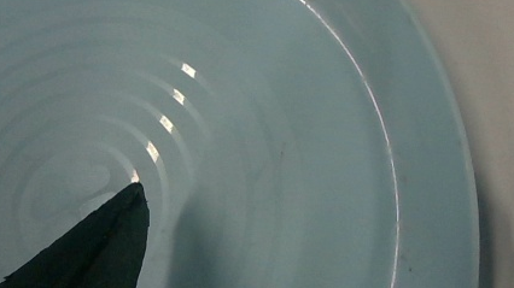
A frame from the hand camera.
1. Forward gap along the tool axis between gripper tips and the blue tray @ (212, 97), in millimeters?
27 mm
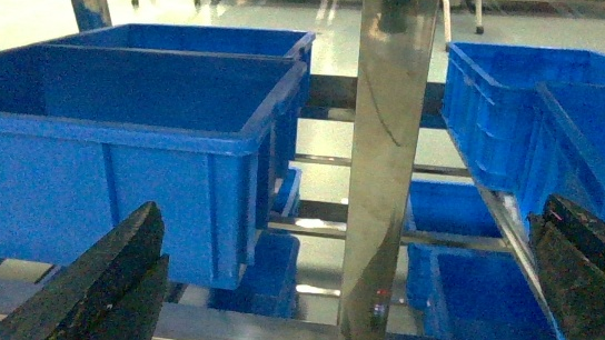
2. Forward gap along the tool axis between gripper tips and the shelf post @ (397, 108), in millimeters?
149 mm
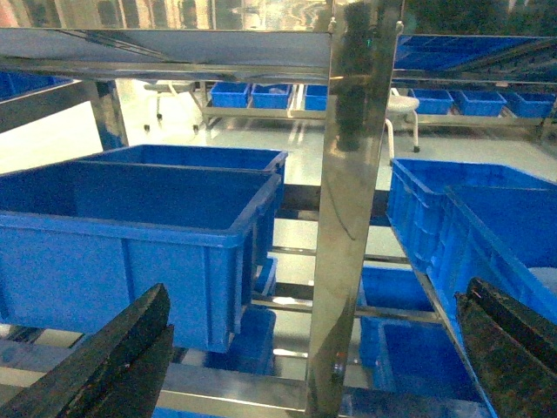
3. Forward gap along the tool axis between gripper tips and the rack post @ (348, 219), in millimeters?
150 mm
